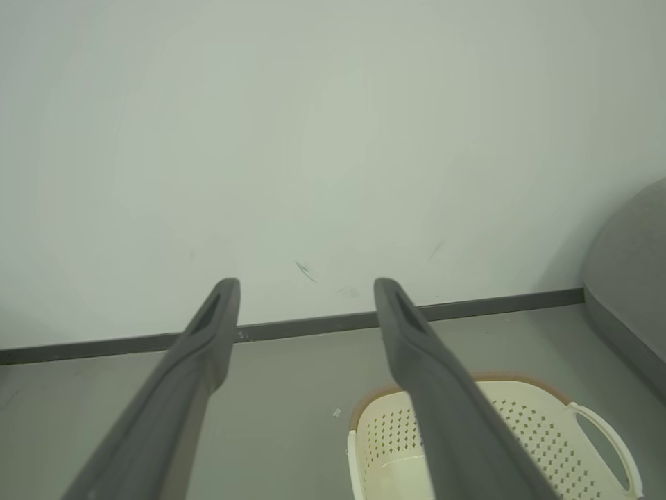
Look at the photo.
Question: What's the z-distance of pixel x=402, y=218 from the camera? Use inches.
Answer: 24.4 inches or so.

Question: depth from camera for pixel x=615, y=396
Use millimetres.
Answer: 603 millimetres, roughly.

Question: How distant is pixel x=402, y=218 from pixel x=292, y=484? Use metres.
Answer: Straight line: 0.464 metres.

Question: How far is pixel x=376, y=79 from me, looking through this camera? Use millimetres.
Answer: I'd say 477 millimetres.

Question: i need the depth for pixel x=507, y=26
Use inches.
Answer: Close to 17.8 inches.

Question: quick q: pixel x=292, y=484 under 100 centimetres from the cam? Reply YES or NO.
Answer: YES.

